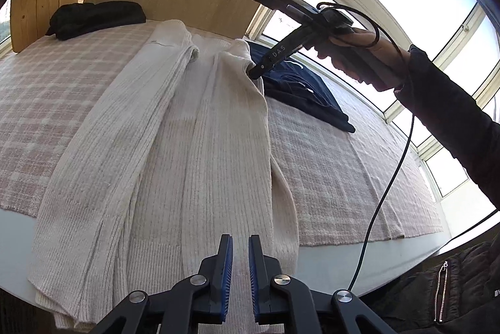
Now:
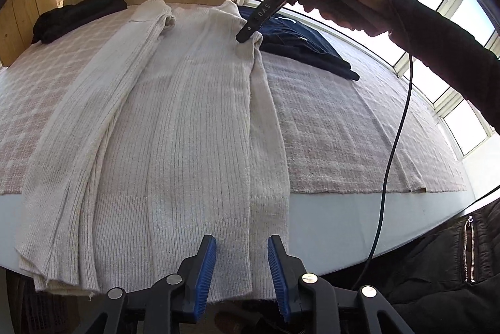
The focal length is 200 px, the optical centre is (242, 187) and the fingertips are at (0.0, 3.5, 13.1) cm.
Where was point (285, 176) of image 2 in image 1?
[295, 233]
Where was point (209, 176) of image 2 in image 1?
[238, 234]
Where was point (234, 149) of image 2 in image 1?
[260, 209]
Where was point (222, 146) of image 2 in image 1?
[248, 205]
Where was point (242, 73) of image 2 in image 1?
[261, 125]
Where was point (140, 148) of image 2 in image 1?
[171, 196]
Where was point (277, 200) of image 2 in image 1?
[290, 255]
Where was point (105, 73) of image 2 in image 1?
[132, 103]
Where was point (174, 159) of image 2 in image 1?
[206, 214]
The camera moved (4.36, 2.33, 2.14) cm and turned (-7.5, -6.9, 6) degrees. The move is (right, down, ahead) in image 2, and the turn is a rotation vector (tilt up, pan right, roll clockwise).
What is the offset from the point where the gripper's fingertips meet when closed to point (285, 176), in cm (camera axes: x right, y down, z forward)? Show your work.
Same point in image 1: (295, 233)
Lens distortion: small
With the camera's turn undone = (295, 233) rotated by (7.5, 6.9, -6) degrees = (324, 200)
Shift in x = 324 - 285 = 39 px
Pixels from centre = 324 - 242 = 82 px
Depth = (focal length · move right - pixels from centre · move ahead) / shift = (200 · 4.36 - 82 · 2.14) / 39 = (872 - 175.48) / 39 = 696.52 / 39 = 17.9 cm
Right of the camera = (x - centre x) · depth / focal length = (285 - 242) · 17.9 / 200 = 3.8 cm
Down from the camera = (y - centre y) · depth / focal length = (176 - 187) · 17.9 / 200 = -1.0 cm
Offset = (right, down, depth) - fingertips = (3.8, -1.0, 17.9) - (0.0, 3.5, 13.1) = (3.8, -4.5, 4.8) cm
If I closed now, would that point be between the fingertips? no
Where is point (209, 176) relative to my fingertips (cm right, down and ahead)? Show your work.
Same point in image 1: (238, 234)
Lens distortion: small
With the camera's turn undone = (238, 234) rotated by (7.5, 6.9, -6) degrees = (265, 206)
Shift in x = 265 - 209 = 56 px
Pixels from centre = 265 - 242 = 23 px
Depth = (focal length · move right - pixels from centre · move ahead) / shift = (200 · 4.36 - 23 · 2.14) / 56 = (872 - 49.22) / 56 = 822.78 / 56 = 14.7 cm
Right of the camera = (x - centre x) · depth / focal length = (209 - 242) · 14.7 / 200 = -2.4 cm
Down from the camera = (y - centre y) · depth / focal length = (176 - 187) · 14.7 / 200 = -0.8 cm
Offset = (right, down, depth) - fingertips = (-2.4, -0.8, 14.7) - (0.0, 3.5, 13.1) = (-2.4, -4.3, 1.6) cm
If I closed now, would that point be between the fingertips? no
